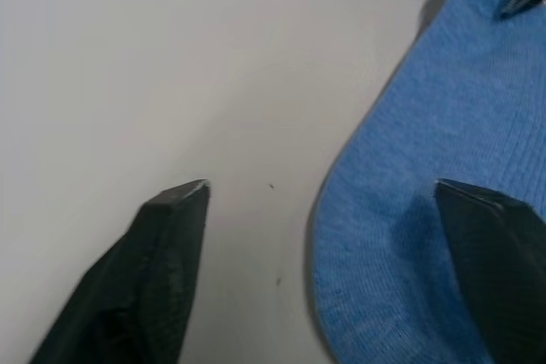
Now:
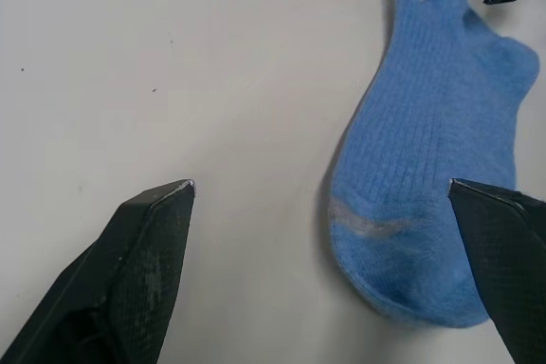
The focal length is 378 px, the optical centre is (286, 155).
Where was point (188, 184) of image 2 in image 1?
on the gripper
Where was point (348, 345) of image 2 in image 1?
out of view
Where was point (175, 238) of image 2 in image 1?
on the gripper
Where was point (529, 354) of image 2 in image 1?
on the gripper
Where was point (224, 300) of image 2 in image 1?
out of view
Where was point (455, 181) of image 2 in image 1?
on the gripper
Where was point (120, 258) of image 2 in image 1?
on the gripper
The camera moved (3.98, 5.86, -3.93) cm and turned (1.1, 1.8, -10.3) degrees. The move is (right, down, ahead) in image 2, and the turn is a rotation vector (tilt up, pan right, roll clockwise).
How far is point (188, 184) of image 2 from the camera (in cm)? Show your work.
In image 1: it moves with the camera, so can't triangulate
Depth ≈ 9.6 cm
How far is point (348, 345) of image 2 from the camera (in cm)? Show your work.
In image 1: out of view, so can't triangulate
Depth ≈ 10.4 cm
